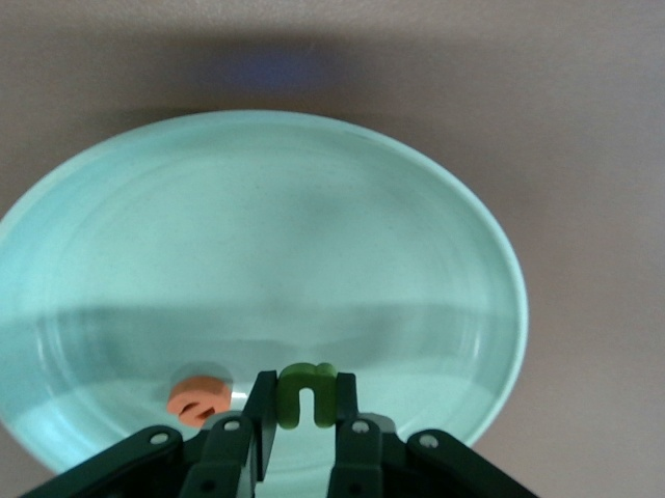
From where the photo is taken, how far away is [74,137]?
0.131 metres

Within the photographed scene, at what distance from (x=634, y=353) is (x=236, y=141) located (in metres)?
0.213

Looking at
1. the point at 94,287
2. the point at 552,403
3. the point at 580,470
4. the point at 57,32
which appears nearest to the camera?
the point at 57,32

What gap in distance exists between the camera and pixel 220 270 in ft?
0.506

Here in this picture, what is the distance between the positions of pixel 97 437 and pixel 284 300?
0.341ft

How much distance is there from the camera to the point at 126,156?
4.56 inches

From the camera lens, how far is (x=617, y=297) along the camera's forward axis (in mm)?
182

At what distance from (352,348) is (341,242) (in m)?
0.052

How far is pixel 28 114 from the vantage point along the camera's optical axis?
127 mm

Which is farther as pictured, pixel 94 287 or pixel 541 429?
pixel 541 429

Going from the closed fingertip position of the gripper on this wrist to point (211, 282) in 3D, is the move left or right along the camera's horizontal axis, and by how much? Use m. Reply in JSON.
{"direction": "left", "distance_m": 0.037}

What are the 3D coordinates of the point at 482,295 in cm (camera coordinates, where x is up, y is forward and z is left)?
(-1.7, 15.7, -5.8)

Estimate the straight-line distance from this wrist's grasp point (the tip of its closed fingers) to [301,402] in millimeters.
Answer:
26

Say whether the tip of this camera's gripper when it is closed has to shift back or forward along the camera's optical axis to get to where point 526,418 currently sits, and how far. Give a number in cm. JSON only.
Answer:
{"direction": "forward", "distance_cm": 5.1}

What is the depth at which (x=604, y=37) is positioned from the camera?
5.14 inches

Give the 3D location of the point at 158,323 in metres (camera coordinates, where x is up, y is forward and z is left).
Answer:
(-0.029, 0.162, 0.072)

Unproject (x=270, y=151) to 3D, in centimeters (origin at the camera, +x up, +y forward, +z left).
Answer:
(3.2, 12.9, 2.1)

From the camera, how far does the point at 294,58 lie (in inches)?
4.96

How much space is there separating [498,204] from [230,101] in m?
0.105

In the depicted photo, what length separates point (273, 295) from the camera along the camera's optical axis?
161 mm

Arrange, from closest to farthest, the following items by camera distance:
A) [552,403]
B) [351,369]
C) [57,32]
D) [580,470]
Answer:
1. [57,32]
2. [351,369]
3. [552,403]
4. [580,470]

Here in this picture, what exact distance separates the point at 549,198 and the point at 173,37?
14.4cm

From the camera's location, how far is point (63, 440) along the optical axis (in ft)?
0.540

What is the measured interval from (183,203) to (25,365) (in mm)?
86

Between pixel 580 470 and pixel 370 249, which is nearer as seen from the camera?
pixel 370 249

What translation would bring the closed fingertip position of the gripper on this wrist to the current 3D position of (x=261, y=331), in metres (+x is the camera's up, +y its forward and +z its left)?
(0.026, 0.006, 0.020)

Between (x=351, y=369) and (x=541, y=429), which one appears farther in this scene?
(x=541, y=429)
